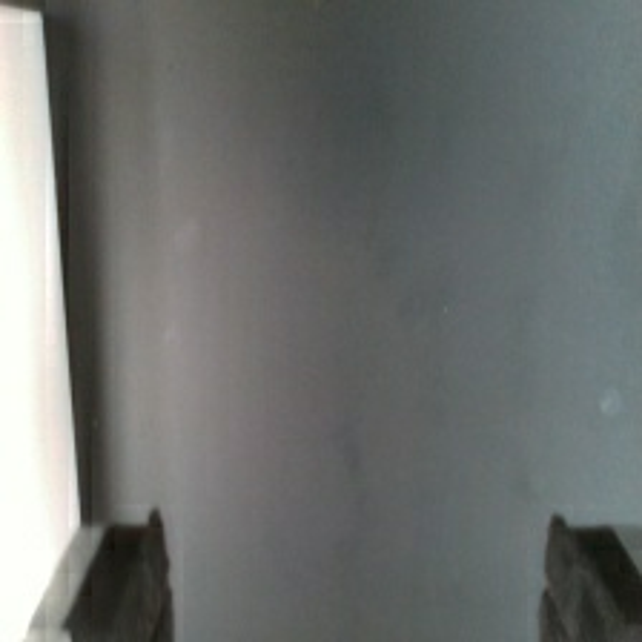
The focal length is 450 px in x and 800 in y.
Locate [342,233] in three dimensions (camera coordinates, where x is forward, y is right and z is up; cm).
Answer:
(14.9, 0.6, 1.5)

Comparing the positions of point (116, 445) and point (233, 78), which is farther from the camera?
point (116, 445)

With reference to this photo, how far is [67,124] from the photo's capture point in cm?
14.6

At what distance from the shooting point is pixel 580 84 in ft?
0.460

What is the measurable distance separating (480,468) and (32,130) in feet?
0.531

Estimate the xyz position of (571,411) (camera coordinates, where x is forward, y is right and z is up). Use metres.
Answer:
(0.157, 0.085, -0.019)

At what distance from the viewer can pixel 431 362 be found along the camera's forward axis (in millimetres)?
155

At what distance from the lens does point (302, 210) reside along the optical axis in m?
0.148

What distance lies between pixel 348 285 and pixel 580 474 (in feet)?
0.298

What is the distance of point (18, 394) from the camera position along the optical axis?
0.159 metres

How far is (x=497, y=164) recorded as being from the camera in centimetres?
14.4

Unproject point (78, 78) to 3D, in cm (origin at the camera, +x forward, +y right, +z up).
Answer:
(14.3, -7.8, 4.2)

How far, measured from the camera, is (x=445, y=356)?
15.4 cm

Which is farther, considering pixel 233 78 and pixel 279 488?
pixel 279 488

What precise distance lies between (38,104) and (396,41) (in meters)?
0.113

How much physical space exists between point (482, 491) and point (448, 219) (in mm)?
57

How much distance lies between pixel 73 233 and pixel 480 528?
0.152m

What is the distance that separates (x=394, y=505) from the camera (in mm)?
164

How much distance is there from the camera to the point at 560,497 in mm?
162
